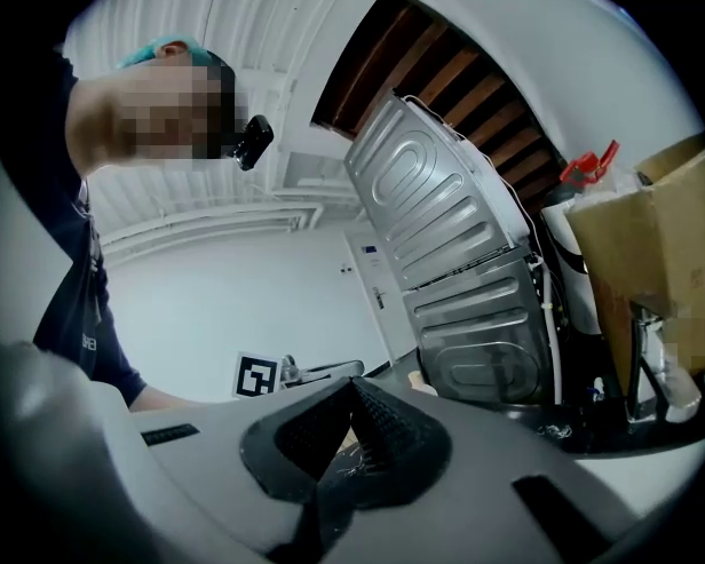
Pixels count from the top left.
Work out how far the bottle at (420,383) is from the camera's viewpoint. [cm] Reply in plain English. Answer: The bottle at (420,383) appears at a camera distance of 36.4 centimeters.
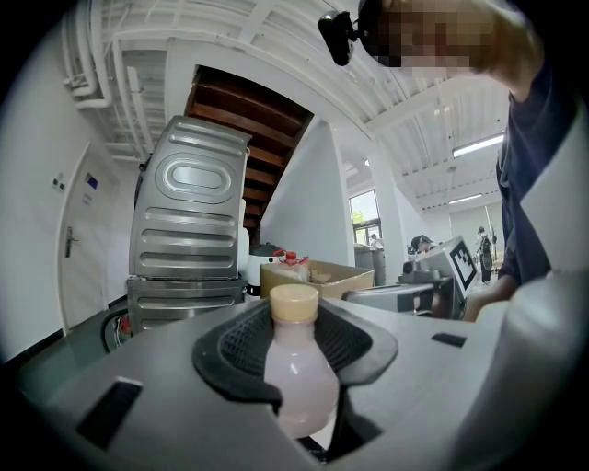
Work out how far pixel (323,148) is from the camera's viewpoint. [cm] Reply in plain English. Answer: Pixel (323,148) appears at a camera distance of 133.7 centimeters.
